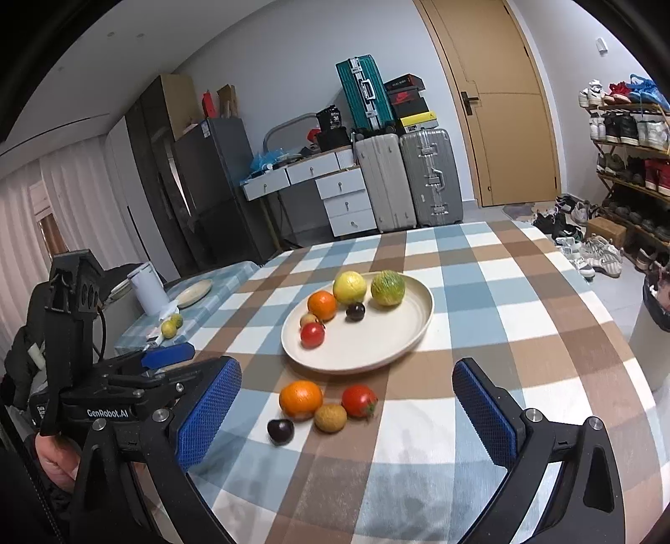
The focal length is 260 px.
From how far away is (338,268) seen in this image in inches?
20.88

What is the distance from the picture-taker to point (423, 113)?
1489 millimetres

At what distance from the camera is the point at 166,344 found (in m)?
0.658

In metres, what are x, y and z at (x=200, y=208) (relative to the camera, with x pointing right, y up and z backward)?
(-1.419, 0.790, -2.110)

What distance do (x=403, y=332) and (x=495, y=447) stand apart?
0.233m

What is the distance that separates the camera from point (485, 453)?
145 millimetres

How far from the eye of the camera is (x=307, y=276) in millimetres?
541

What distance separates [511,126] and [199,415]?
268.4cm

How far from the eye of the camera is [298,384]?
222 millimetres

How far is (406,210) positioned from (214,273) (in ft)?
4.478

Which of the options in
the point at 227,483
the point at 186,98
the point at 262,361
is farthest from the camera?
the point at 186,98

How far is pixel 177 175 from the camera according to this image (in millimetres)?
2046

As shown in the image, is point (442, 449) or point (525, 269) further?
point (525, 269)

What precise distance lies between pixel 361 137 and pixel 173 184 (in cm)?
200.6

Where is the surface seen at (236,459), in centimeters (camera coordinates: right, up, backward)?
(-10.9, -16.9, -19.6)

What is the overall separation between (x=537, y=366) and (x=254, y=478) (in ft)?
0.943

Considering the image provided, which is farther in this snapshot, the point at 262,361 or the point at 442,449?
the point at 262,361

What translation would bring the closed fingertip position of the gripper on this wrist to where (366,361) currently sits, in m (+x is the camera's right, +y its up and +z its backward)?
(0.021, -0.043, -0.146)

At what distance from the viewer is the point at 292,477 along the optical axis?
6.80 inches

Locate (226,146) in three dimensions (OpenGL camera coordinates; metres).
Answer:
(-1.070, 1.281, -1.849)

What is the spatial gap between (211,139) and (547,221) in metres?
2.661

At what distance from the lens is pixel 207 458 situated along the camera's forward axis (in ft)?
0.654

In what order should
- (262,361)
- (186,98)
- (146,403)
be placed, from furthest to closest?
(186,98), (262,361), (146,403)

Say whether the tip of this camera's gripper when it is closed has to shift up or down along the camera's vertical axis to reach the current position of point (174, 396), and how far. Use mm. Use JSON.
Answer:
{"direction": "down", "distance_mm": 26}

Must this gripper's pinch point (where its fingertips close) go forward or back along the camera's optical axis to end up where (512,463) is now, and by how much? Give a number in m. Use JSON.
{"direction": "back", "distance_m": 0.078}

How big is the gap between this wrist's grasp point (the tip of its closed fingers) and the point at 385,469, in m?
0.114

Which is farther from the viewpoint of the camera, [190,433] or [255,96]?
[255,96]
